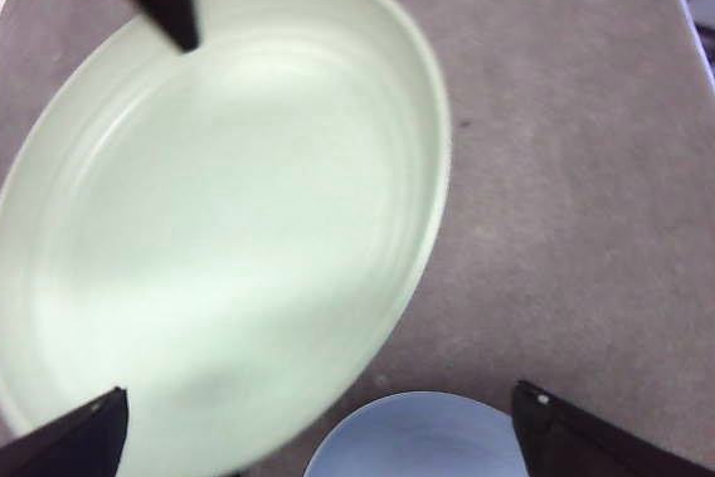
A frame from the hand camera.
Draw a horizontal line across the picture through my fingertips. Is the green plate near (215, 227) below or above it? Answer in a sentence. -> In the picture, the green plate near (215, 227) is above the fingertips.
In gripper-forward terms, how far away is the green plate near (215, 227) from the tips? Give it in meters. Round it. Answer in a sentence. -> Measured along the approach axis, the fingertips are short of the green plate by 0.12m.
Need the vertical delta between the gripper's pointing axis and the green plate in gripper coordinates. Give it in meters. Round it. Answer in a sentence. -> Relative to where the jaws point in the wrist view, the green plate is 0.01m up.
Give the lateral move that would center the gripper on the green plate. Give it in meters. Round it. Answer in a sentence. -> The arm's lateral step to align the jaws with the green plate is 0.05m left.
